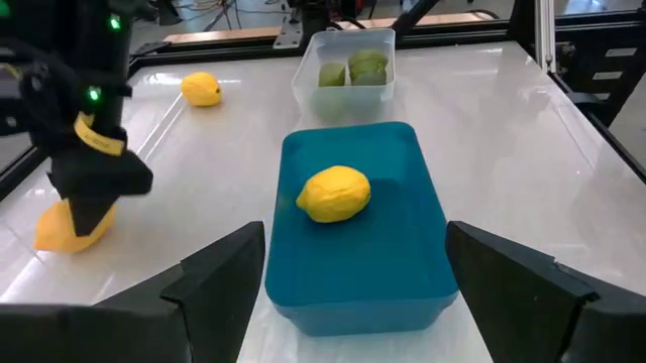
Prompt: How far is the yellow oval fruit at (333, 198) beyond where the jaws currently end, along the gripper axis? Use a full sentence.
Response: Projected onto the approach axis, the distance from the fingertips to the yellow oval fruit at (333, 198) comes to 0.175 m.

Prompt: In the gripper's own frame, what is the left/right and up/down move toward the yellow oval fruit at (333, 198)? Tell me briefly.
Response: Shift 0.004 m to the left and 0.056 m down.

